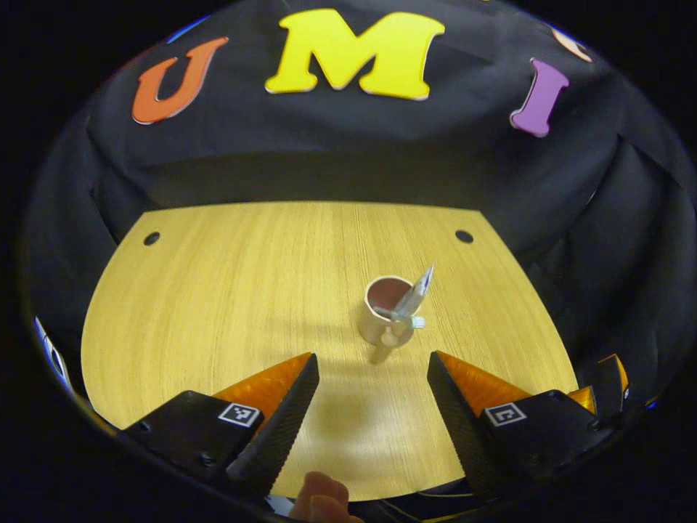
Point (497,299) sits 33 centimetres from the camera.
Point (471,202) and point (380,111) differ in depth, and the closer of them is point (380,111).
Point (383,251) lies at roughly 40 centimetres from the camera.
